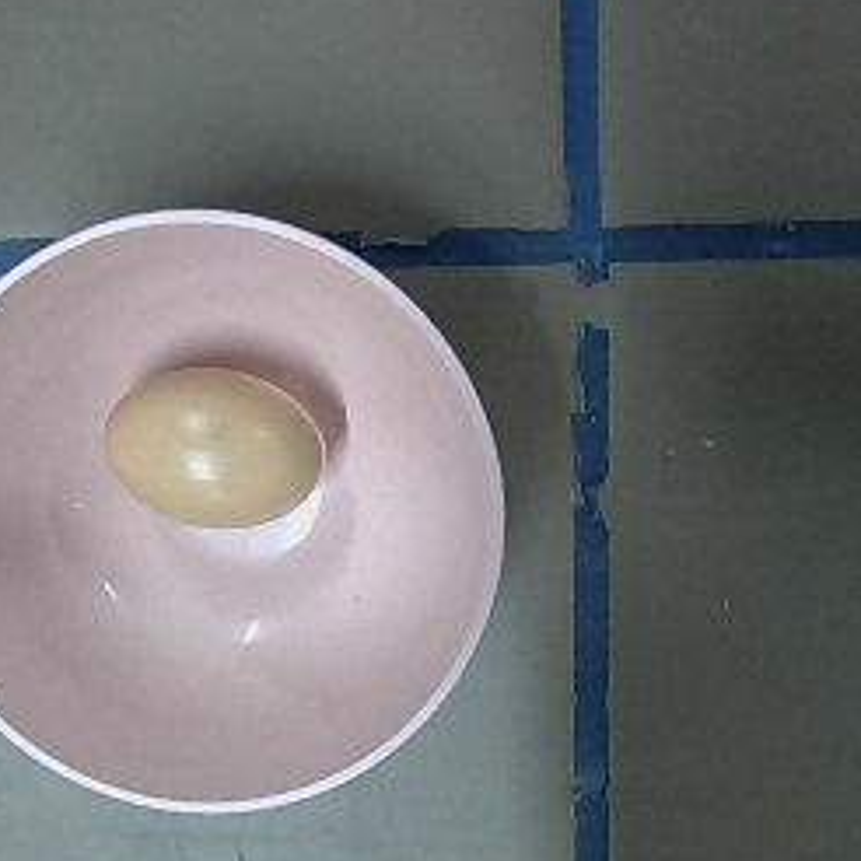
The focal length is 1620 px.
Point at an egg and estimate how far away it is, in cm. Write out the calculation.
Position in the image: (211, 446)
Edge pixels: (106, 448), (323, 448)
Size in the image = 323 − 106 = 217 px
Real size ≈ 5.6 cm
Depth = focal length × real size ÷ size in the image = 1620 × 5.6 ÷ 217 = 41.8 cm
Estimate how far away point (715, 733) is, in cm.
45.2
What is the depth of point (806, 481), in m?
0.440
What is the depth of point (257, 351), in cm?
42.1
